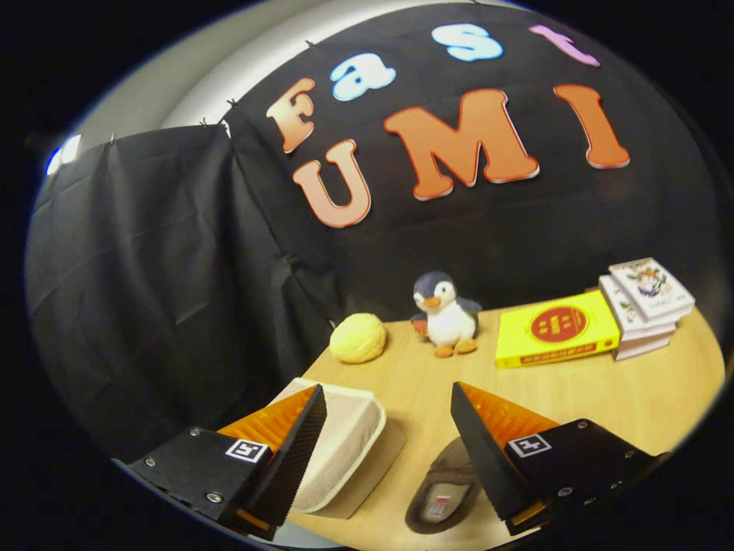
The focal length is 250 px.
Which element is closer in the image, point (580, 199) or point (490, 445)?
point (490, 445)

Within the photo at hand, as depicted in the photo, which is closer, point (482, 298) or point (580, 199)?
point (580, 199)

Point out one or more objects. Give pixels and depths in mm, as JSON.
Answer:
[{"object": "worktop", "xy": [579, 397], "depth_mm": 263}, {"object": "storage box", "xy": [342, 451], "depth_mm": 235}]

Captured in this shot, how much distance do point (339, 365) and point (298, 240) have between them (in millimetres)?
663

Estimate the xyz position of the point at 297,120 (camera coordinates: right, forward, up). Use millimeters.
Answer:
(-286, 778, 695)

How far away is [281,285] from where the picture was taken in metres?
1.085

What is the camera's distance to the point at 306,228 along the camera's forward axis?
1064mm

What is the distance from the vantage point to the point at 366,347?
2.102 feet

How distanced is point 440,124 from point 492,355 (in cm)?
71.1

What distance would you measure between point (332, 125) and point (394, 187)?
35.7 cm

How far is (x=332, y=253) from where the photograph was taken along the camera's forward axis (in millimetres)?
1059

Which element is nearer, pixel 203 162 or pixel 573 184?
pixel 573 184

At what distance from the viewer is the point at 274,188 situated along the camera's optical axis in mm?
1009

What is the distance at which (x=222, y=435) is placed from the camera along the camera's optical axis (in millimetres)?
68

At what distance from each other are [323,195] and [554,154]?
0.797 m

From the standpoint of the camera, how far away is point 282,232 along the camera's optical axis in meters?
1.092

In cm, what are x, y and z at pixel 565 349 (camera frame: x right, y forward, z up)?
(37.2, 34.5, -15.8)

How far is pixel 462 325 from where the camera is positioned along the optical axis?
1.787 feet
